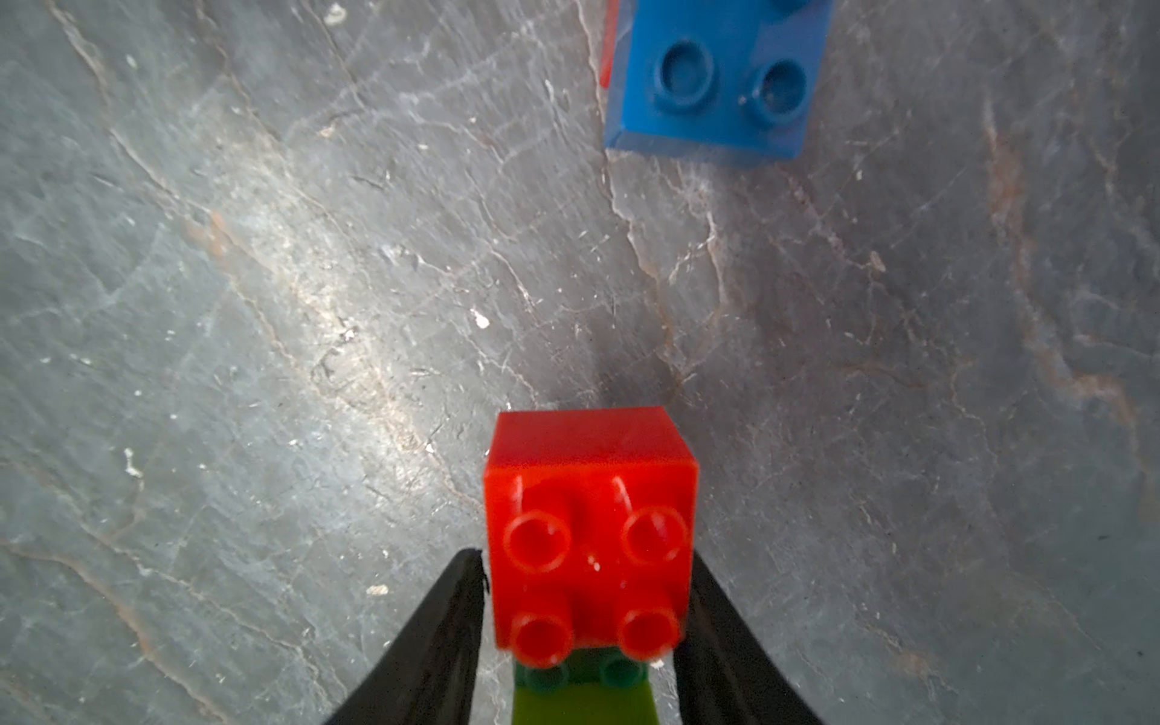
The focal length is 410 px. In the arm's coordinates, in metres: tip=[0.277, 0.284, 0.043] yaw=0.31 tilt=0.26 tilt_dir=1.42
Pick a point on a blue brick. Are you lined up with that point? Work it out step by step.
Blue brick: pixel (715, 66)
Where the gripper would land: (561, 501)
Error right in the image ≈ 0.019 m
Error up in the image ≈ 0.097 m
Image right, in the arm's axes = (cos(yaw), sin(yaw)) = (cos(0.31), sin(0.31)) = (0.952, 0.305)
Image up, in the arm's axes = (-sin(yaw), cos(yaw)) = (-0.305, 0.952)
Move = error right · image right + error up · image up = 0.019 · (0.952, 0.305) + 0.097 · (-0.305, 0.952) = (-0.011, 0.098) m
Goal = tip + move = (0.277, 0.284) + (-0.011, 0.098) = (0.266, 0.382) m
Length of the move = √((-0.011)² + 0.098²) = 0.099 m
Lined up (within 0.02 m)? 0.099 ≥ 0.02, so no
